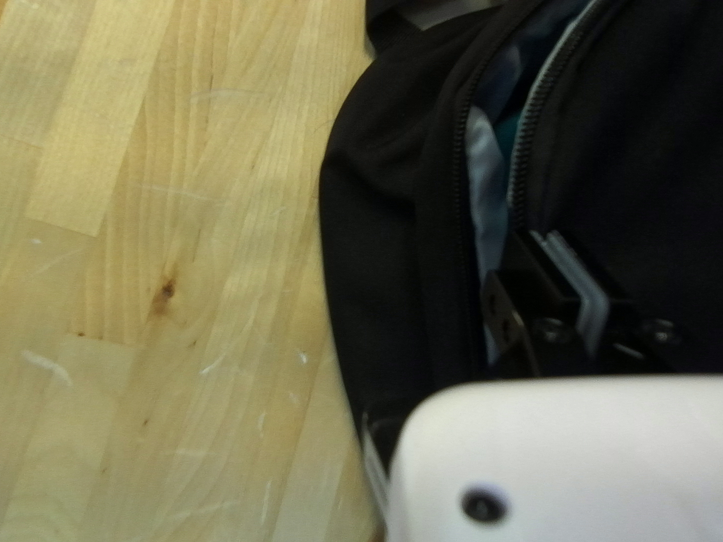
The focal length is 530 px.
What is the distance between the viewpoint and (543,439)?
2.94 inches

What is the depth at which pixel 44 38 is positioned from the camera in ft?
0.66

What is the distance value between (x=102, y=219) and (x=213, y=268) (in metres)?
0.05

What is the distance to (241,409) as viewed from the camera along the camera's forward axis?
24.3 centimetres

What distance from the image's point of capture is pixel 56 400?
0.21 m

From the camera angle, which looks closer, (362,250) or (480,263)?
(480,263)

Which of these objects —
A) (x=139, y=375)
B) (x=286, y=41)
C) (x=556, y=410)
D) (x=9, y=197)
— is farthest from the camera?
(x=286, y=41)

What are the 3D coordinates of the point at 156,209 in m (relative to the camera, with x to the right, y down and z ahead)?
(-0.088, -0.027, 0.223)

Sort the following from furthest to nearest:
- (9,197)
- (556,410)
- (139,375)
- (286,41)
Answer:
(286,41) → (139,375) → (9,197) → (556,410)

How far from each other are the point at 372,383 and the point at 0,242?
0.17m

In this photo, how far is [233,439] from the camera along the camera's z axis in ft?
0.79

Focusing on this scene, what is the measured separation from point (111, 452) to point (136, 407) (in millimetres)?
20

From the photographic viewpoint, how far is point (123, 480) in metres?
0.22

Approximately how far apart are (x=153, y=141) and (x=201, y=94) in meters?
0.03

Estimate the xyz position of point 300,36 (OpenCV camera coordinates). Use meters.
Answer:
(-0.029, -0.114, 0.255)

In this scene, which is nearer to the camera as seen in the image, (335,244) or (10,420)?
(10,420)

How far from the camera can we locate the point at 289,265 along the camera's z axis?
0.831 feet

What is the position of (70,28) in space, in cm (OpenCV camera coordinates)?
(-11.7, -9.8, 20.6)

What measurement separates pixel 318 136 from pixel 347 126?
0.01 m

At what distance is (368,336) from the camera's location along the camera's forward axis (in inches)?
10.04

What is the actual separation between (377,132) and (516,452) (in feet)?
0.66

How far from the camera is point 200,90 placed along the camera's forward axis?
23.2 cm

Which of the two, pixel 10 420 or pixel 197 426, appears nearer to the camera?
pixel 10 420
